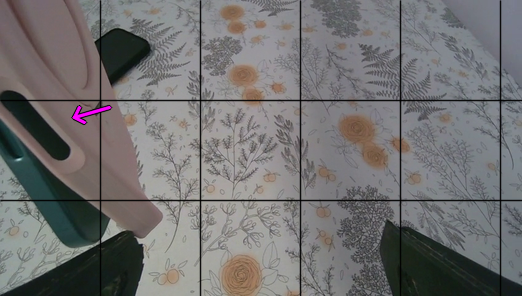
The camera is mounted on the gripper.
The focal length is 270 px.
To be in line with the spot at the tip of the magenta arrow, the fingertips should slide 5.9 centimeters to the left.
